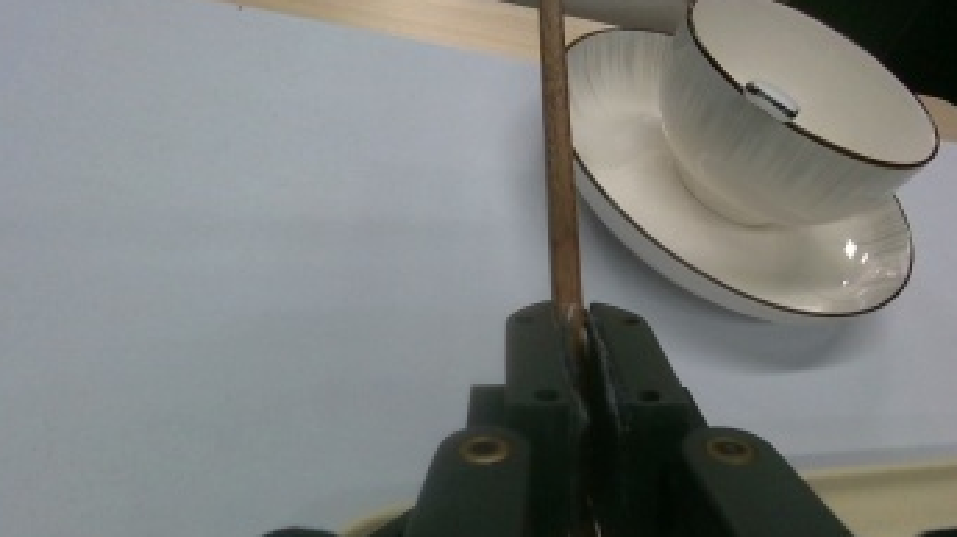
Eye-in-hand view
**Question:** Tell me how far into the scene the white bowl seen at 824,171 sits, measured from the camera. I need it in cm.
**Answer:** 21.5cm

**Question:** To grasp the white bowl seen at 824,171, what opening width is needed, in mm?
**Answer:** 99mm

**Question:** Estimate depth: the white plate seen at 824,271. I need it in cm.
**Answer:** 26.8cm

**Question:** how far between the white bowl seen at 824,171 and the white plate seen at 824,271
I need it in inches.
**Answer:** 2.7in

